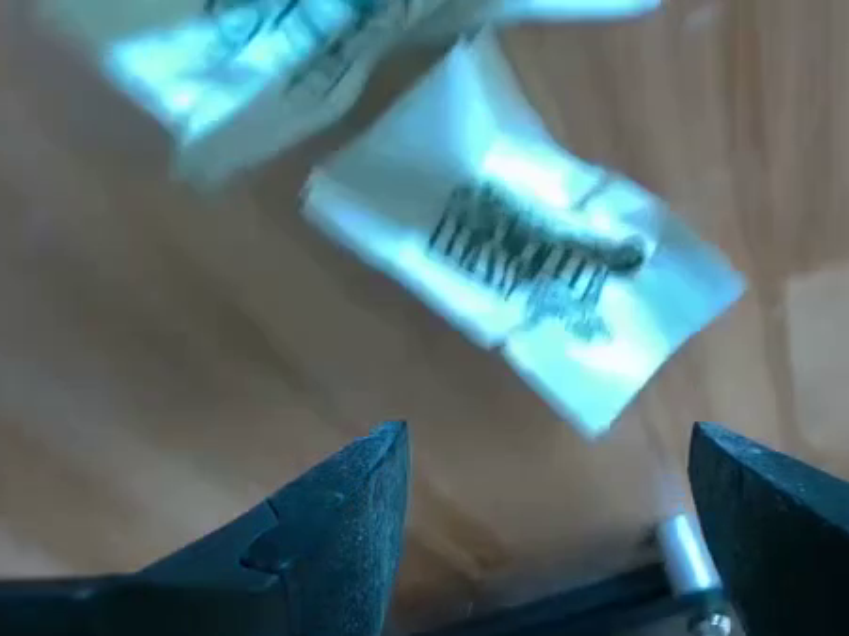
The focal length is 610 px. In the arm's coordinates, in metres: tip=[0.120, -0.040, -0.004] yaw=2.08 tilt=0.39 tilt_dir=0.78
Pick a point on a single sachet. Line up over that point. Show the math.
Single sachet: at (526, 253)
Going straight down, the gripper lands at: (549, 406)
Gap right in the image ≈ -0.006 m
Gap up in the image ≈ 0.034 m
Image right, in the arm's axes = (cos(yaw), sin(yaw)) = (cos(2.08), sin(2.08)) = (-0.487, 0.873)
Image up, in the arm's axes = (-sin(yaw), cos(yaw)) = (-0.873, -0.487)
Move = gap right × image right + gap up × image up = -0.006 × (-0.487, 0.873) + 0.034 × (-0.873, -0.487) = (-0.027, -0.022) m
Target = tip + move = (0.120, -0.040) + (-0.027, -0.022) = (0.093, -0.062) m
Distance to move = √((-0.027)² + (-0.022)²) = 0.035 m
Lined up before the move (within 0.02 m)? 0.035 ≥ 0.02, so no
